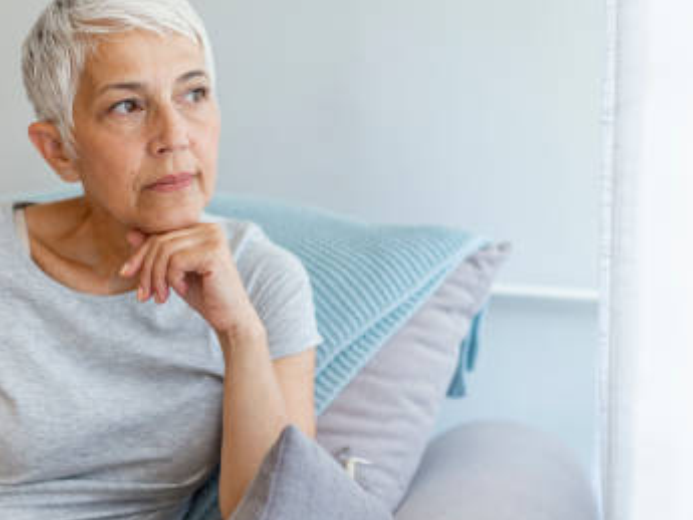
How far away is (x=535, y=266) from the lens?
1768 mm

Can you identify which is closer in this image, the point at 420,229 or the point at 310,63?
the point at 420,229

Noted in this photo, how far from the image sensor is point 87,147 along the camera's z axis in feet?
3.88

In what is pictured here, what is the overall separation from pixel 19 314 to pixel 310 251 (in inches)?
15.6

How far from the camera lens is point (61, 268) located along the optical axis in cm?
126

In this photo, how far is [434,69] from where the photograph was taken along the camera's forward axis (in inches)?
69.4

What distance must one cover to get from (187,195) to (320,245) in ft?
1.01

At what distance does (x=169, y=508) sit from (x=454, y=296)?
0.47 meters

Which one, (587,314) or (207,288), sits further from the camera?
(587,314)

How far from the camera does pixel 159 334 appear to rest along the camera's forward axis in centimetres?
125

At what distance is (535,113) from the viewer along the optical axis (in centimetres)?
172

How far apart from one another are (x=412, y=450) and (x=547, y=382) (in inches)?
18.9

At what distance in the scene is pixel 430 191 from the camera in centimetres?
180

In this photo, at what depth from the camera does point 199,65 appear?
119 centimetres

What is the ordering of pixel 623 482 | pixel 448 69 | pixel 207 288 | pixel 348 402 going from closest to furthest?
pixel 623 482 < pixel 207 288 < pixel 348 402 < pixel 448 69

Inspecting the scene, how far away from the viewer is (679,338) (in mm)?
787

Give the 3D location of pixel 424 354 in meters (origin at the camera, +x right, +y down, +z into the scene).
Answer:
(0.10, 0.12, 1.44)

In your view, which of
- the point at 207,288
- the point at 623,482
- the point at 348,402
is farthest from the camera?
the point at 348,402

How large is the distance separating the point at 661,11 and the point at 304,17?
107 centimetres

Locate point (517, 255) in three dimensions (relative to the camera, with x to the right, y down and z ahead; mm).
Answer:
(273, -6, 1773)

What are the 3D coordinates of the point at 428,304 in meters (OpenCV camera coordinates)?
(0.11, 0.06, 1.46)

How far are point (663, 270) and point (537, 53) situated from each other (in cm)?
96

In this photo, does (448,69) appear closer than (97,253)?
No
